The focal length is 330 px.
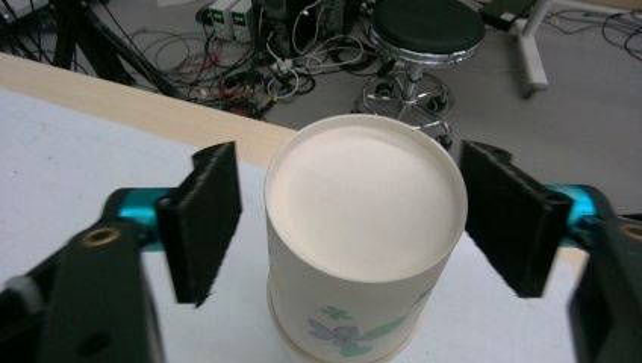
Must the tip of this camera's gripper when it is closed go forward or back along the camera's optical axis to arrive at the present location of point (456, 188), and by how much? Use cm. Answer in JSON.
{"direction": "back", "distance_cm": 2.3}

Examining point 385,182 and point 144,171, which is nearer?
point 385,182

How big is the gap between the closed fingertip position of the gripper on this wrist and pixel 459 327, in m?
0.188

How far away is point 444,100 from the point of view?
129.0 centimetres

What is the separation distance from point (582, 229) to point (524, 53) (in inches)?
67.24

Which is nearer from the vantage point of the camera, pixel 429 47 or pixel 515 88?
pixel 429 47

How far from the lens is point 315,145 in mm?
99

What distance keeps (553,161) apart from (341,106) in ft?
2.664

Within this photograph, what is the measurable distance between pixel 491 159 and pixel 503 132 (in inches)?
53.86

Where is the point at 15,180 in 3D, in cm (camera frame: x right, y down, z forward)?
(-29.9, 0.0, 32.0)

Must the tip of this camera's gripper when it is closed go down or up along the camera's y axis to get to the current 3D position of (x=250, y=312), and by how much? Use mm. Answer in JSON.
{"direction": "down", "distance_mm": 92}

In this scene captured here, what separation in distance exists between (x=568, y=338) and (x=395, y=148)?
242 mm

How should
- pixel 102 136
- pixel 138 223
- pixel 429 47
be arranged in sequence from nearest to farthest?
pixel 138 223, pixel 102 136, pixel 429 47

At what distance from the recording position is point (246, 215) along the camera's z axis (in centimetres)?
29.5

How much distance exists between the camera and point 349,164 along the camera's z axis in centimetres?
9.6

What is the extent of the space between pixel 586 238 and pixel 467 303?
205 mm

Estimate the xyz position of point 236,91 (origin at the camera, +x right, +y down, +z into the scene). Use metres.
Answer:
(-0.357, -0.379, 1.392)

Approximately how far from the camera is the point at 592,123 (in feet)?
4.253

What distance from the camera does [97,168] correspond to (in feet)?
1.077

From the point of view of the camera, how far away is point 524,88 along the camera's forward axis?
1.420 metres

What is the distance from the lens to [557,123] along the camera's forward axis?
1.298 m

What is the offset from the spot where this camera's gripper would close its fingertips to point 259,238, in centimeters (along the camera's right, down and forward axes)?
(-6.2, 4.3, 17.0)

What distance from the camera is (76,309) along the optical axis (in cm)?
5.0

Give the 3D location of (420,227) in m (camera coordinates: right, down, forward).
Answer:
(0.026, 0.012, 0.086)

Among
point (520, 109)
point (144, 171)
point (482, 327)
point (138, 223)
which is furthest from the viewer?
point (520, 109)

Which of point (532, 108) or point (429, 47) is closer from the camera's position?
point (429, 47)
